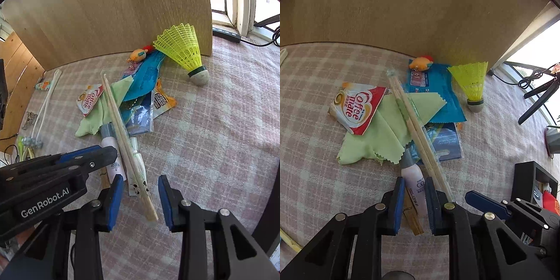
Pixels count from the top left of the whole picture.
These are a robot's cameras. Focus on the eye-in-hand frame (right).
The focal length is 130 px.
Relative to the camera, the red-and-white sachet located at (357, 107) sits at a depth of 0.130 metres.
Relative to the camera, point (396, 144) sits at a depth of 0.125 metres.
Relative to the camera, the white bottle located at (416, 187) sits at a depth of 0.120 metres.
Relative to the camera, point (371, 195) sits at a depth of 0.123 metres.
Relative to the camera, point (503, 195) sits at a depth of 0.187 metres.
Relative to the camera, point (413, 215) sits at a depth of 0.118 metres.
